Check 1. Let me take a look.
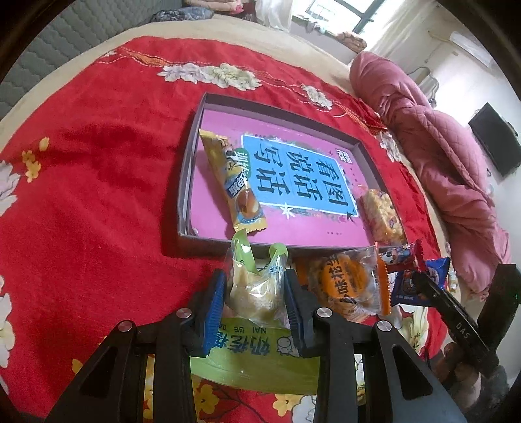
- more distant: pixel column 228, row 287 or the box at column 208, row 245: the box at column 208, row 245
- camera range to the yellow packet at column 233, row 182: 7 inches
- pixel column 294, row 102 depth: 14 inches
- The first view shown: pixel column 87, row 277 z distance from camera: 4 inches
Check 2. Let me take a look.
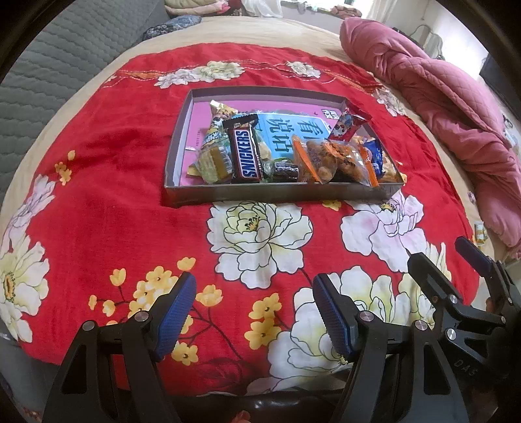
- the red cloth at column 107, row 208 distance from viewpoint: 7 inches
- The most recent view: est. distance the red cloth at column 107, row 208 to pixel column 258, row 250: 7 inches
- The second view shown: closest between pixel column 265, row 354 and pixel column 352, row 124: pixel column 265, row 354
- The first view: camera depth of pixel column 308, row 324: 3 inches
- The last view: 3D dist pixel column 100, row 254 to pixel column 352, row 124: 13 inches
